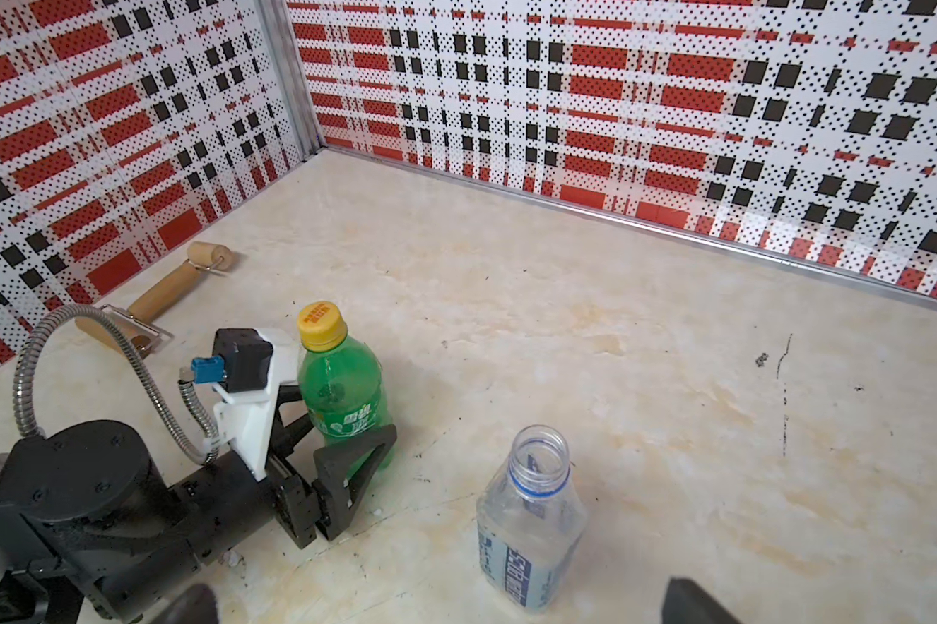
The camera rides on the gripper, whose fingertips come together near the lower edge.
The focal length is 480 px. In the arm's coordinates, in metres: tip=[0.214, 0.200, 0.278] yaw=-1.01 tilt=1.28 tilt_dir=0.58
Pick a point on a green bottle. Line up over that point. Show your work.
Green bottle: pixel (343, 391)
Spot straight below the gripper: below the picture
Offset right in the picture ≈ -0.085 m
Offset up in the picture ≈ 0.195 m
Picture right, in the arm's axes = (cos(yaw), sin(yaw)) = (cos(-1.01), sin(-1.01)) = (0.532, -0.847)
Picture up, in the arm's axes = (-sin(yaw), cos(yaw)) = (0.847, 0.532)
Move = offset right × picture right + offset up × picture up = -0.085 × (0.532, -0.847) + 0.195 × (0.847, 0.532) = (0.120, 0.176) m
New position = tip + move = (0.214, 0.200) + (0.120, 0.176) = (0.334, 0.376) m
Distance to move = √(0.120² + 0.176²) = 0.213 m
Lined up before the move (within 0.02 m)? 0.213 ≥ 0.02, so no
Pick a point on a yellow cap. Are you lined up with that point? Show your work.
Yellow cap: pixel (322, 325)
Spot straight below the gripper: below the picture
Offset right in the picture ≈ -0.090 m
Offset up in the picture ≈ 0.206 m
Picture right, in the arm's axes = (cos(yaw), sin(yaw)) = (cos(-1.01), sin(-1.01)) = (0.532, -0.847)
Picture up, in the arm's axes = (-sin(yaw), cos(yaw)) = (0.847, 0.532)
Move = offset right × picture right + offset up × picture up = -0.090 × (0.532, -0.847) + 0.206 × (0.847, 0.532) = (0.127, 0.186) m
New position = tip + move = (0.214, 0.200) + (0.127, 0.186) = (0.341, 0.386) m
Distance to move = √(0.127² + 0.186²) = 0.225 m
Lined up (within 0.02 m)? 0.225 ≥ 0.02, so no
